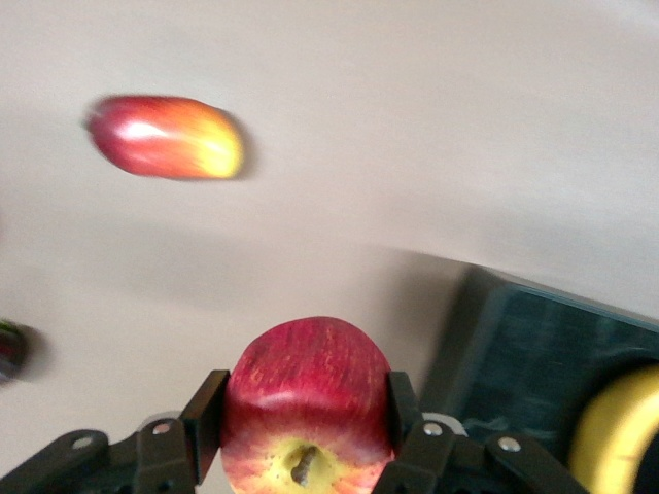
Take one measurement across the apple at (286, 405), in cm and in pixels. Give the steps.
Physical size ≈ 5.7 cm
Opposite edges: (223, 405), (388, 405)
Size in pixels = 388 - 223 = 165 px
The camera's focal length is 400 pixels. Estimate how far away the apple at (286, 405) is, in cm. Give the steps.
Depth = focal length * physical size / size in pixels = 400 * 5.7 / 165 = 13.8 cm
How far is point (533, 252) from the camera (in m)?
0.357
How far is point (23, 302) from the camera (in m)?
0.390
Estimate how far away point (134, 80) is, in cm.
34.2
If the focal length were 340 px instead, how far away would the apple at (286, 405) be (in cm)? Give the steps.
Depth = focal length * physical size / size in pixels = 340 * 5.7 / 165 = 11.7 cm
